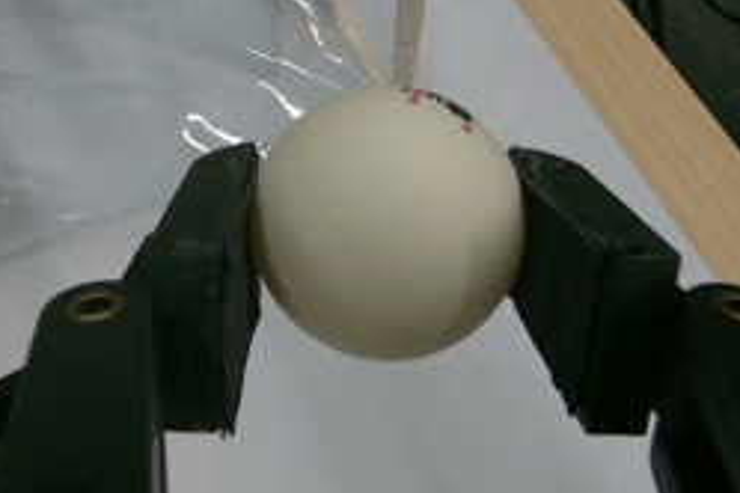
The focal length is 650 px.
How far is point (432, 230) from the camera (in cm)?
7.8
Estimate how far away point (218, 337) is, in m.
0.07
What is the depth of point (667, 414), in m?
0.07
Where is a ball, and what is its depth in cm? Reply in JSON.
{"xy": [390, 224], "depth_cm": 7.8}
